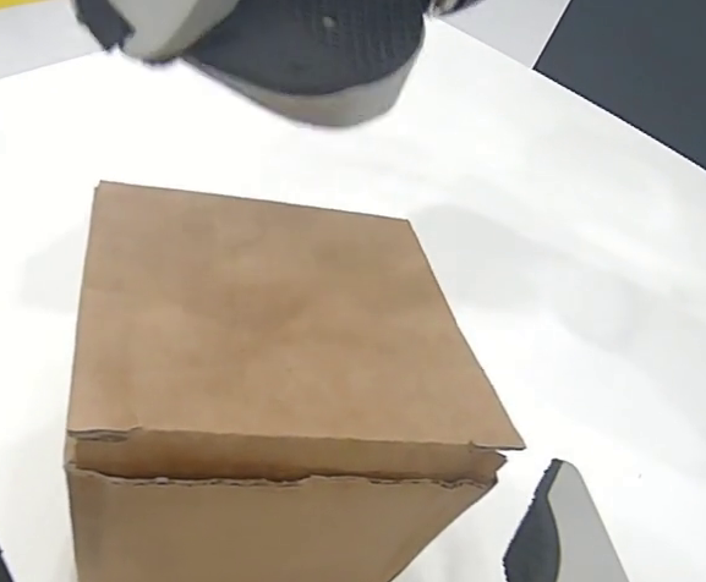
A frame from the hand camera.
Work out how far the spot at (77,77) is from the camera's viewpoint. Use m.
0.336 m.
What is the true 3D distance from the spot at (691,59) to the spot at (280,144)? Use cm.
84.3 cm.
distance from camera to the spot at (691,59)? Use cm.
97.6 cm.
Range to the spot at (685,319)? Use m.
0.347 m.
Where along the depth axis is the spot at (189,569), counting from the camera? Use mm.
128 mm.
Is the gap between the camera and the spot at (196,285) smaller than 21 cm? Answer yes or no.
Yes.
